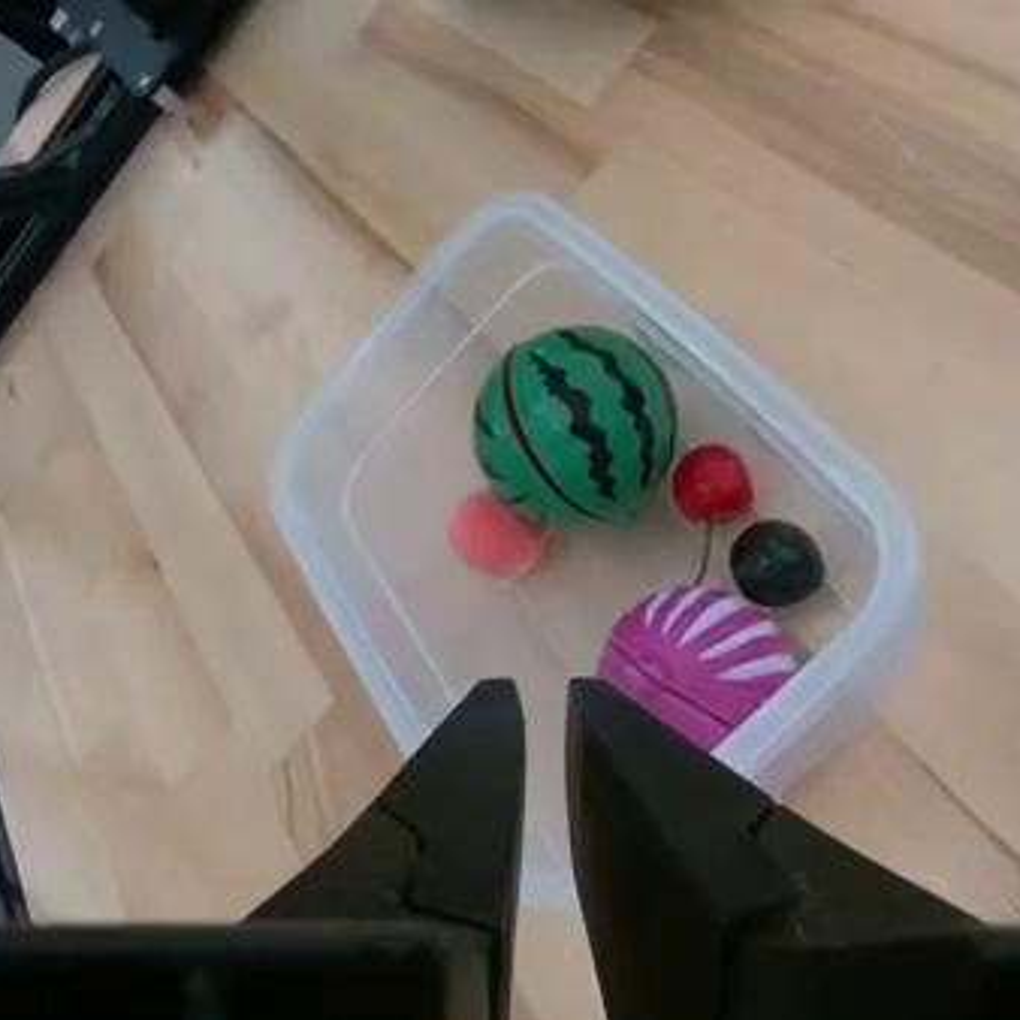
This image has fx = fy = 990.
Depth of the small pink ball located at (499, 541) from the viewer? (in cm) 32.2 centimeters
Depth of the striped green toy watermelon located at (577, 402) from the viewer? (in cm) 27.6 centimeters
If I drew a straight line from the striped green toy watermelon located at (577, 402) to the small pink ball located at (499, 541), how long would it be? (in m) 0.064 meters
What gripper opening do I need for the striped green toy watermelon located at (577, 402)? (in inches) 2.3 inches
